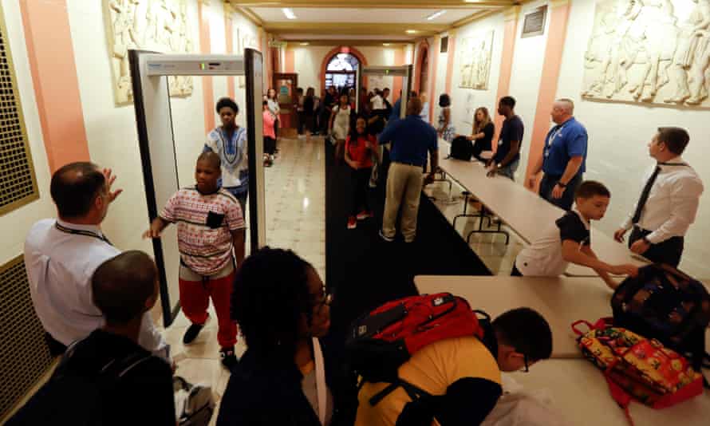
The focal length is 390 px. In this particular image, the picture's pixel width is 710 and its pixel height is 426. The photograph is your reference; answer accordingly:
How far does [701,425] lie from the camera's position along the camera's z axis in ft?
4.57

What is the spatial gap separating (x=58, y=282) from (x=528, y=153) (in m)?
6.56

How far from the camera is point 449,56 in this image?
11.0m

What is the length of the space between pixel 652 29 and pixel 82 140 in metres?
5.36

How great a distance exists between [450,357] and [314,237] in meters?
3.71

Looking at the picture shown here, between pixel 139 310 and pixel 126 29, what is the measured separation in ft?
9.40

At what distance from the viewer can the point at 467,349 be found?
1.19 metres

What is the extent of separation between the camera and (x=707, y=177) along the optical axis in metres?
3.54

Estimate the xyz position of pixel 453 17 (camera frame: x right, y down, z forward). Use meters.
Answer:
(2.29, -4.55, 9.05)

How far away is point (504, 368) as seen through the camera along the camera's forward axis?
1362 millimetres

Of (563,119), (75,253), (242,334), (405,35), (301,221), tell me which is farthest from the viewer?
(405,35)

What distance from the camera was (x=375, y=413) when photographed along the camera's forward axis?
48.3 inches

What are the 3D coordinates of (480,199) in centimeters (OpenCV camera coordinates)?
(124, -13, 384)

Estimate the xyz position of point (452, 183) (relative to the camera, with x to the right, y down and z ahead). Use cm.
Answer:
(187, -56, 747)

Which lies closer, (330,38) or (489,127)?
(489,127)

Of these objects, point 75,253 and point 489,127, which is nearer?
point 75,253

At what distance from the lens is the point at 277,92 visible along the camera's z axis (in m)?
12.5

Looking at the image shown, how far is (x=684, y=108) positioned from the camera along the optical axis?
12.5 ft

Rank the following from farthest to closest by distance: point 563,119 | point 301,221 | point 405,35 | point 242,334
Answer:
point 405,35
point 301,221
point 563,119
point 242,334

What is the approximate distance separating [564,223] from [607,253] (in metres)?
0.81

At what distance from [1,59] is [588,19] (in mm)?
6078

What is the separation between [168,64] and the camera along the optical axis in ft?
8.04
